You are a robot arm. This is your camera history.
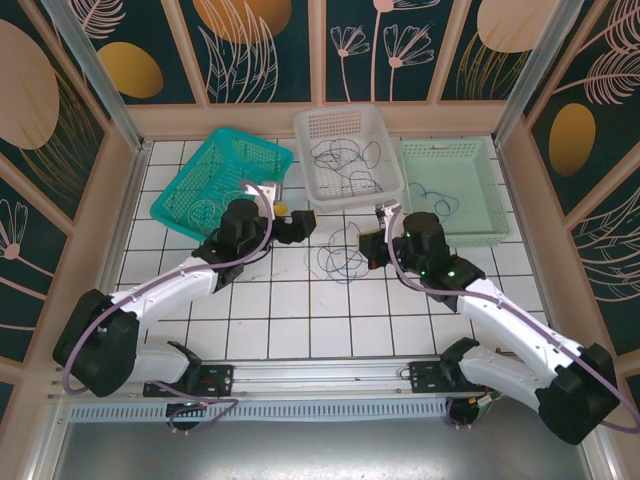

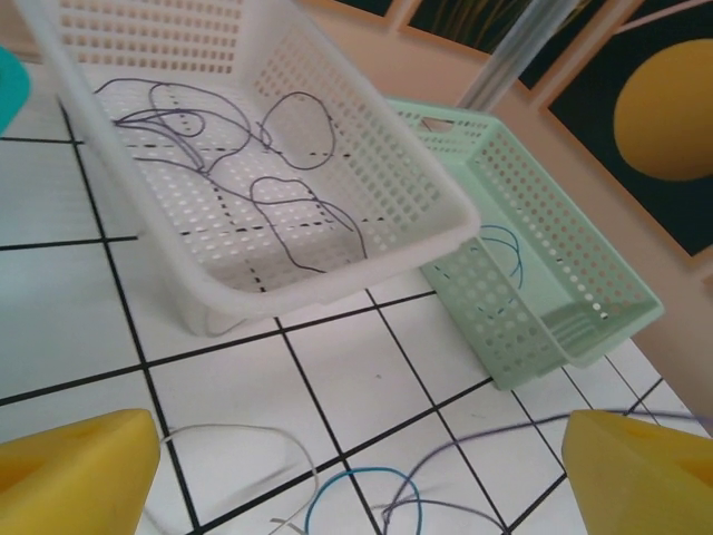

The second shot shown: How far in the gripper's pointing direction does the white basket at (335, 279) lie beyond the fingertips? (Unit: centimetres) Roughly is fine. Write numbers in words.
Fifteen centimetres
